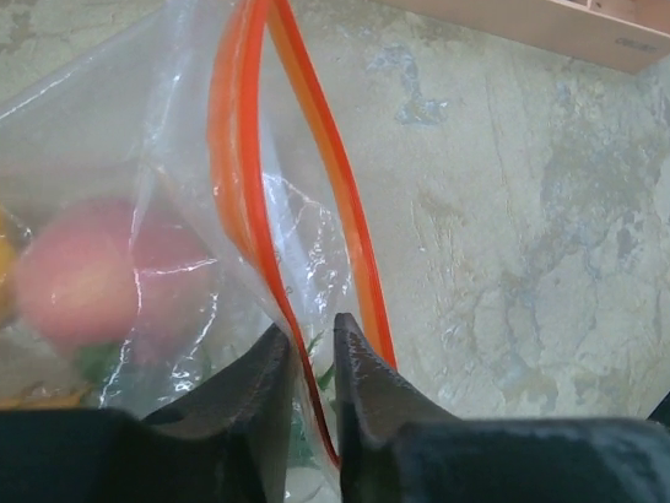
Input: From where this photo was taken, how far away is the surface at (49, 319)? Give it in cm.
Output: 20.8
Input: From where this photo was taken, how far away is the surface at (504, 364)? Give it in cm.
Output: 28.4
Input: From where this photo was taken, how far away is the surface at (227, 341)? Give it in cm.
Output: 22.8
